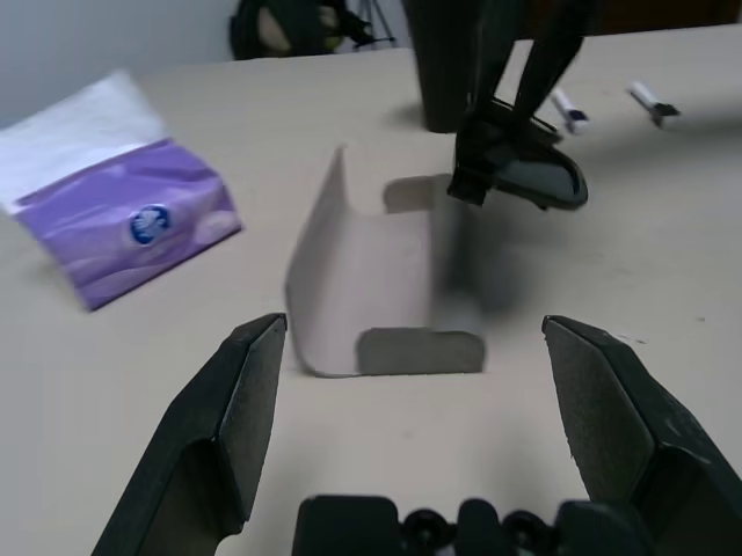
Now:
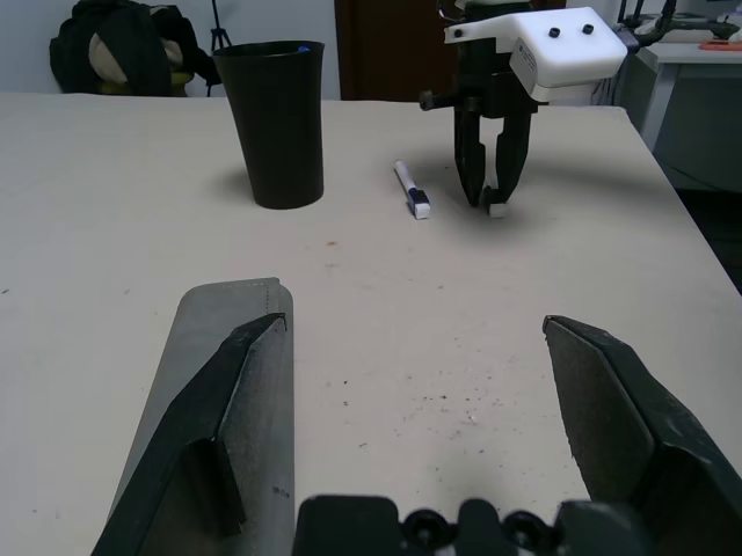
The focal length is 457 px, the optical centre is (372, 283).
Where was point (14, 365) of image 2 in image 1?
[270, 234]
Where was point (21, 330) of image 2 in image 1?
[268, 215]
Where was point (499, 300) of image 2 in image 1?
[654, 193]
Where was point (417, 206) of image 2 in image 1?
[577, 123]
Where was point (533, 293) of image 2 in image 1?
[690, 187]
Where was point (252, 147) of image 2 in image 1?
[426, 79]
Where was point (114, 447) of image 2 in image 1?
[349, 276]
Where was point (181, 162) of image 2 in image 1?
[356, 103]
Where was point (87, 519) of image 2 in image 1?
[341, 310]
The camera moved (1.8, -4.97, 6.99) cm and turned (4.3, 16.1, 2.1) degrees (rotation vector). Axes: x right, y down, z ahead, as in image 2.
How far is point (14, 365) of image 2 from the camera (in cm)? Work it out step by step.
Match in image 1: (270, 234)
Lens distortion: small
Corrected for the turn = (270, 234) rotated by (-4.3, -16.1, -2.1) degrees = (122, 272)
Parallax in x = 122 - 14 = 108 px
Pixels from centre = 122 - 372 = -250 px
Depth = (focal length * move right - pixels from centre * move ahead) / parallax = (457 * 1.8 - (-250) * 6.99) / 108 = (822.6 - (-1747.5)) / 108 = 2570.1 / 108 = 23.8 cm
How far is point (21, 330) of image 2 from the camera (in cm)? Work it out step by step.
Match in image 1: (268, 215)
Lens distortion: small
Corrected for the turn = (268, 215) rotated by (-4.3, -16.1, -2.1) degrees = (119, 251)
Parallax in x = 119 - 21 = 98 px
Pixels from centre = 119 - 372 = -253 px
Depth = (focal length * move right - pixels from centre * move ahead) / parallax = (457 * 1.8 - (-253) * 6.99) / 98 = (822.6 - (-1768.47)) / 98 = 2591.07 / 98 = 26.4 cm
